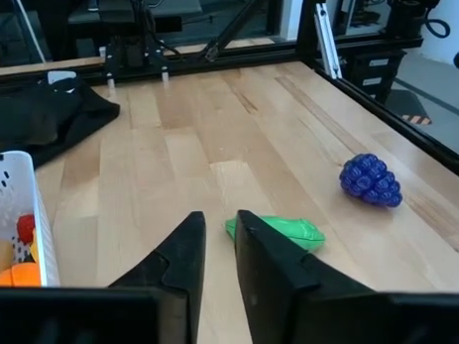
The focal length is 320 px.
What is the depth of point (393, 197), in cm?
32.5
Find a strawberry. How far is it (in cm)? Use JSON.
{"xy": [25, 226], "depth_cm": 31.8}
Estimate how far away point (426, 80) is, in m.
2.625
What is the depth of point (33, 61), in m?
0.895
